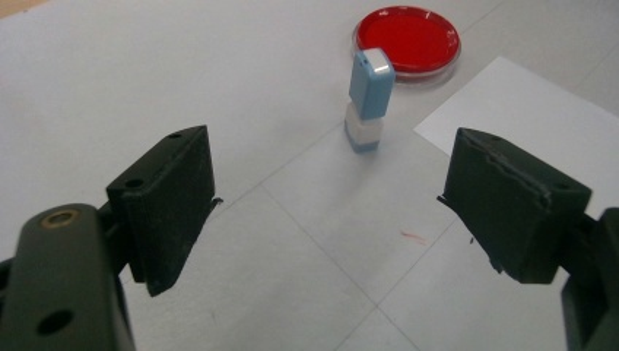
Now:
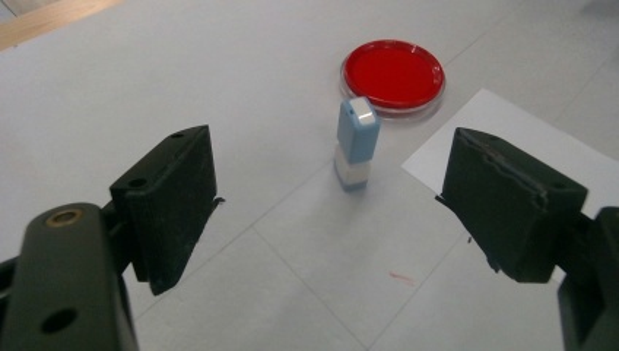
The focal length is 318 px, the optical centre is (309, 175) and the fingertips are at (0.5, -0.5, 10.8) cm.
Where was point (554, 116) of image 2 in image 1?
[574, 83]
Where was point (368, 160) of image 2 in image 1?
[381, 116]
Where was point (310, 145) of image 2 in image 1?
[320, 108]
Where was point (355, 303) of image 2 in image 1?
[365, 260]
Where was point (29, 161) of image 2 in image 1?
[39, 120]
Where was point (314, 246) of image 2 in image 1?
[324, 204]
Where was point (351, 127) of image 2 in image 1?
[365, 78]
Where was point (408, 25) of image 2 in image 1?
out of view
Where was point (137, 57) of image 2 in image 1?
[146, 22]
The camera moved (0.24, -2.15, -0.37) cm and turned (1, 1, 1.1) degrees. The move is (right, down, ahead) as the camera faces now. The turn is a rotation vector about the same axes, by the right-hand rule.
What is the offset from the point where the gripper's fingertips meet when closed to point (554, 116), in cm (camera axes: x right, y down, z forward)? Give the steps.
Match in image 1: (574, 83)
Lens distortion: small
Without the rotation = (574, 83) rotated by (-1, -1, -1.1) degrees = (562, 85)
Disparity in y = 85 - 116 = -31 px
Pixels from centre = 85 - 175 = -90 px
Depth = (focal length * move down - pixels from centre * move ahead) / disparity = (318 * (-2.15) - (-90) * (-0.37)) / (-31) = (-683.7 - 33.3) / (-31) = -717 / (-31) = 23.1 cm
Right of the camera ≈ 18.0 cm
Down from the camera ≈ -4.4 cm
From the fingertips = (right, down, depth) - fingertips = (18.0, -4.4, 23.1) - (0.5, -0.5, 10.8) = (17.5, -3.9, 12.3) cm
Between the fingers? no
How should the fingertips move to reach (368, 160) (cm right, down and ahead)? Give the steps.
Match in image 1: (381, 116)
Lens distortion: small
Without the rotation = (381, 116) rotated by (-1, -1, -1.1) degrees = (374, 121)
Disparity in y = 121 - 160 = -39 px
Pixels from centre = 121 - 175 = -54 px
Depth = (focal length * move down - pixels from centre * move ahead) / disparity = (318 * (-2.15) - (-54) * (-0.37)) / (-39) = (-683.7 - 19.98) / (-39) = -703.68 / (-39) = 18.0 cm
Right of the camera = (x - centre x) * depth / focal length = (368 - 309) * 18.0 / 318 = 3.3 cm
Down from the camera = (y - centre y) * depth / focal length = (160 - 175) * 18.0 / 318 = -0.8 cm
From the fingertips = (right, down, depth) - fingertips = (3.3, -0.8, 18.0) - (0.5, -0.5, 10.8) = (2.8, -0.3, 7.2) cm
Between the fingers? no
